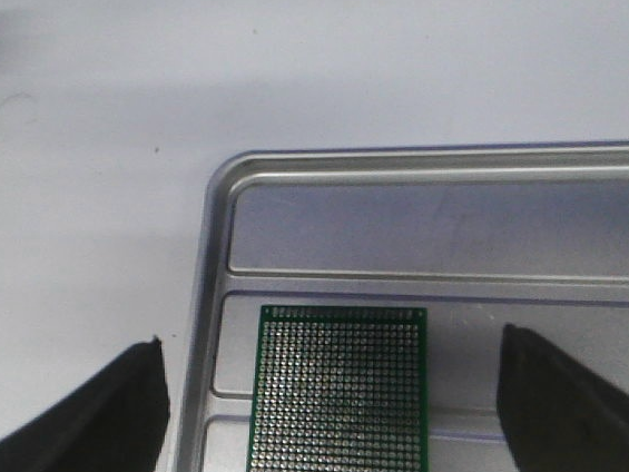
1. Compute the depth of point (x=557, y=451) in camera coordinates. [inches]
4in or so.
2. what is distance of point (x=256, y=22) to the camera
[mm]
About 252mm from the camera.
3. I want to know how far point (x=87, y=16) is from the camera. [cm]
Roughly 27cm from the viewpoint.
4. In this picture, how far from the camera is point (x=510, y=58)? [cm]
Depth: 22cm.
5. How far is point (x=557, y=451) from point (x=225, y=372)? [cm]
approx 13cm
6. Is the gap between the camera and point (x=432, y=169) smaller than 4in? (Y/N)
N
